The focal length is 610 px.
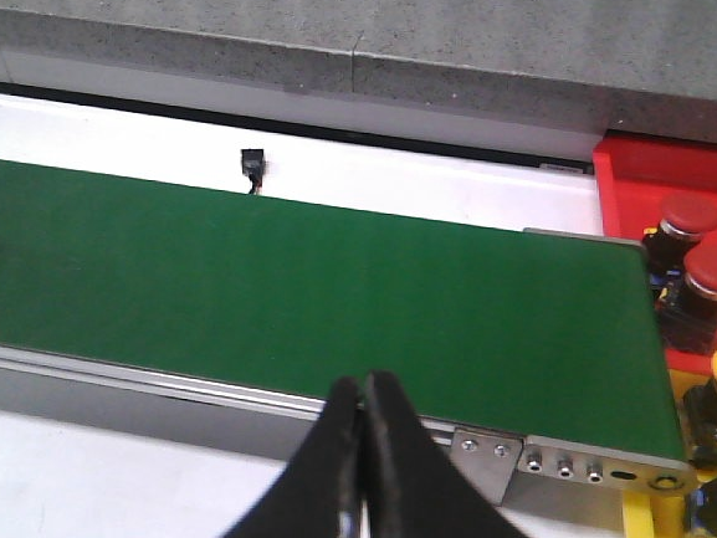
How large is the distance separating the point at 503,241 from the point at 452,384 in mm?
117

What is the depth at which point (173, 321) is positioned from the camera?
1.121ft

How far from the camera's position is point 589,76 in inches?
19.42

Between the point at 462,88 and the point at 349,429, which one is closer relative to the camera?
the point at 349,429

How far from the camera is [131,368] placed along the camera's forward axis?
0.321 m

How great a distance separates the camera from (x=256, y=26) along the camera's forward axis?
540mm

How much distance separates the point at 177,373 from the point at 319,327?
79 millimetres

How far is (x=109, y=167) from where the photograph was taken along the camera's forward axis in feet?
1.808

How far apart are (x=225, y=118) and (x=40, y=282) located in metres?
0.295

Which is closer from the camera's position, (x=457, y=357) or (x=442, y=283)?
(x=457, y=357)

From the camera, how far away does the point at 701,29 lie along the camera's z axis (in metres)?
0.557

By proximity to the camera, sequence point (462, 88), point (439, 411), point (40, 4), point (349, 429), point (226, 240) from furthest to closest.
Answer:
point (40, 4) > point (462, 88) > point (226, 240) > point (439, 411) > point (349, 429)

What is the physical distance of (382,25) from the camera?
549 millimetres

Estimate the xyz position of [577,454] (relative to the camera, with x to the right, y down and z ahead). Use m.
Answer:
(0.103, 0.087, 0.293)

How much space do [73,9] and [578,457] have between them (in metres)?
0.550

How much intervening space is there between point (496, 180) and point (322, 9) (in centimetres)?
22.8

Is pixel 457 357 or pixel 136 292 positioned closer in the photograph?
pixel 457 357

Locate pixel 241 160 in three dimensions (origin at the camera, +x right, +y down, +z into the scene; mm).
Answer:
(-104, -96, 541)

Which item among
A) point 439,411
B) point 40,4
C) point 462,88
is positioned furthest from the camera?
point 40,4

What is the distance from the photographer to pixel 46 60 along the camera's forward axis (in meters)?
0.600

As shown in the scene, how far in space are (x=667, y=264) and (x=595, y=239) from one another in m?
0.068

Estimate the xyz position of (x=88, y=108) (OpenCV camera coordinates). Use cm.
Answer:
(-27.0, -16.1, 61.6)

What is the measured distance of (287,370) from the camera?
1.051 ft
